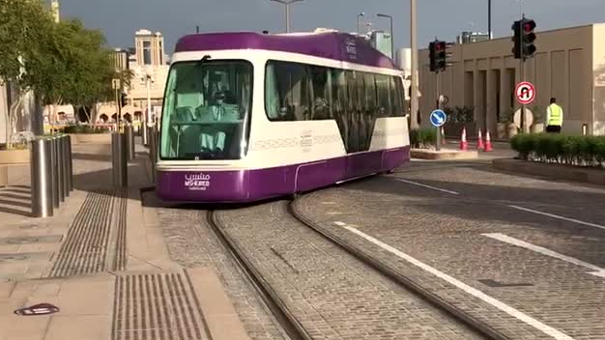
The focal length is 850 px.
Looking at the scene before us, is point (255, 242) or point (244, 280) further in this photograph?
point (255, 242)

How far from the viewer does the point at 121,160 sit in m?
20.0

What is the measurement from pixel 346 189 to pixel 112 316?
12120 millimetres

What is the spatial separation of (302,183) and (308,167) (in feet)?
1.24

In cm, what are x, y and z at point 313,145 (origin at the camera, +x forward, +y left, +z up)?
(1692, -22, 49)

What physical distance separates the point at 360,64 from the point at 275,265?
36.1ft

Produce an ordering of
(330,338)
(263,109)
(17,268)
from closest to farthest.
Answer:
(330,338), (17,268), (263,109)

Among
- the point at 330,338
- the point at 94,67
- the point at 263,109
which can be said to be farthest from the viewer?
the point at 94,67

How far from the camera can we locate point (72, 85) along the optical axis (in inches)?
1304

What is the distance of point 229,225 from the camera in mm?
13427

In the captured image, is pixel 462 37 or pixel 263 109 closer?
pixel 263 109

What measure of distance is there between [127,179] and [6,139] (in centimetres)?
1412

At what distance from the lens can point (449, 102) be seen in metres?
62.6

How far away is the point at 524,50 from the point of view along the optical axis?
25.3 m

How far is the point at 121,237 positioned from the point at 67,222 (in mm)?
1914

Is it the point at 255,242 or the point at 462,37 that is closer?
the point at 255,242

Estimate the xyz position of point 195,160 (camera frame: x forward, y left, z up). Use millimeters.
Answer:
(14904, 1866, 160)

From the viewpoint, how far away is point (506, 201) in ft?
52.1

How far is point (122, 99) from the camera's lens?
51211 mm

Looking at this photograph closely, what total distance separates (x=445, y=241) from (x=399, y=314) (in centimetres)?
397

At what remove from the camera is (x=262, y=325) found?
7131mm

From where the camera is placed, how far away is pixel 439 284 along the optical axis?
28.0ft

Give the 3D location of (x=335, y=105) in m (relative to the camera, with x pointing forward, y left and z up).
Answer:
(18.25, -0.71, 1.38)
